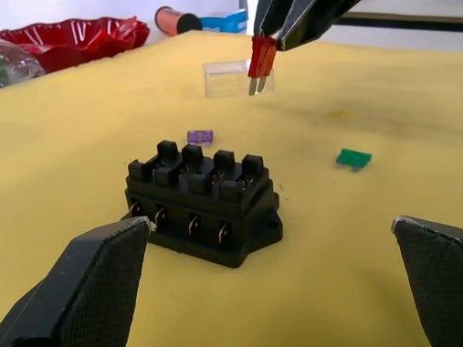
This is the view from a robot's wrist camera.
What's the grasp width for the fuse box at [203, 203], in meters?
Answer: Roughly 0.05 m.
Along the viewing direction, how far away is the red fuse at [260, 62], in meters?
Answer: Somewhere near 0.13 m.
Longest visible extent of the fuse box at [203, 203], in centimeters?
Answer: Estimated 8 cm.
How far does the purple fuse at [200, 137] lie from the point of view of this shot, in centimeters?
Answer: I'd say 26 cm.
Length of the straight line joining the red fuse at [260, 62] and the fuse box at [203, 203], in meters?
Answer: About 0.06 m, straight-line.
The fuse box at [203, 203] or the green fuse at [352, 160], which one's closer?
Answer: The fuse box, by the look of it.
